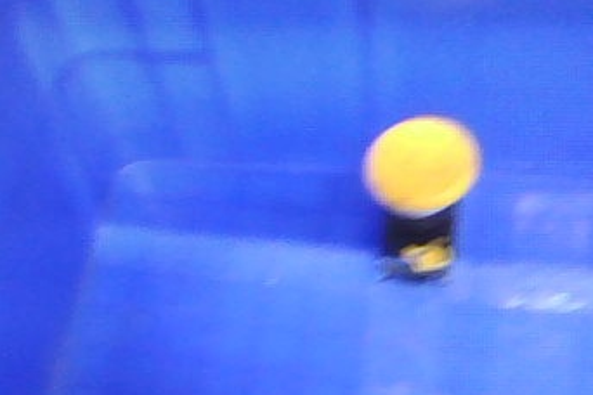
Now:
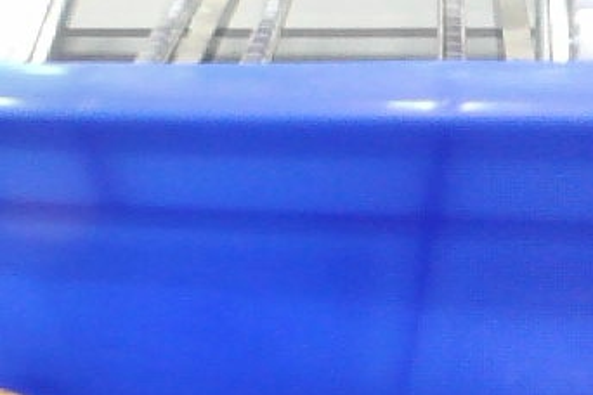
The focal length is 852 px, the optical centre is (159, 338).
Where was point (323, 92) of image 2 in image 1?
out of view
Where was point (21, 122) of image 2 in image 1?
out of view
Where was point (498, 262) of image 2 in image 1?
out of view
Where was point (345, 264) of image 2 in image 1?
out of view
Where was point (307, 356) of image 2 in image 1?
out of view
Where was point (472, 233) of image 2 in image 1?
out of view
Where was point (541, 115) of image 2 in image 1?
out of view
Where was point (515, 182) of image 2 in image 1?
out of view
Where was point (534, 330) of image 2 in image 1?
out of view
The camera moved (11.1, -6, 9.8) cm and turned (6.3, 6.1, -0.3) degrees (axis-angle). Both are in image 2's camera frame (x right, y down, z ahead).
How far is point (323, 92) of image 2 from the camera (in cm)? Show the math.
In image 1: out of view, so can't triangulate
Estimated depth: about 16.6 cm
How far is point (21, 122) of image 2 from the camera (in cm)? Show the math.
In image 1: out of view, so can't triangulate
Estimated depth: about 17.9 cm
